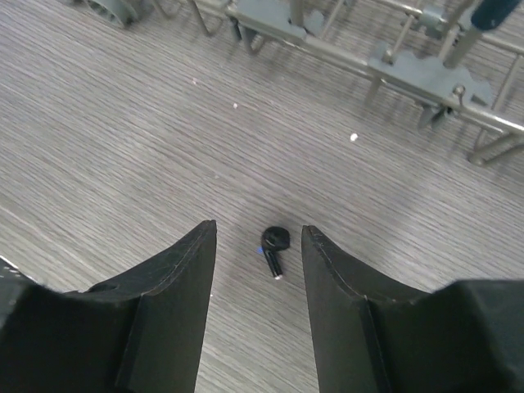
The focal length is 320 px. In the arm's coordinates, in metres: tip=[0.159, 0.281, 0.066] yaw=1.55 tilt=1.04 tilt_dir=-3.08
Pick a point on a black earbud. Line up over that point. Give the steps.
Black earbud: at (275, 241)
Where the gripper would land: (268, 237)
Gap right in the image ≈ 0.004 m
Gap up in the image ≈ -0.002 m
Image right, in the arm's axes = (cos(yaw), sin(yaw)) = (cos(1.55), sin(1.55)) = (0.021, 1.000)
Image up, in the arm's axes = (-sin(yaw), cos(yaw)) = (-1.000, 0.021)
Move = gap right · image right + gap up · image up = 0.004 · (0.021, 1.000) + (-0.002) · (-1.000, 0.021) = (0.002, 0.004) m
Goal = tip + move = (0.159, 0.281) + (0.002, 0.004) = (0.161, 0.285) m
Distance to move = √(0.002² + 0.004²) = 0.004 m
Lined up to begin with (within 0.02 m)? 0.004 < 0.02, so yes
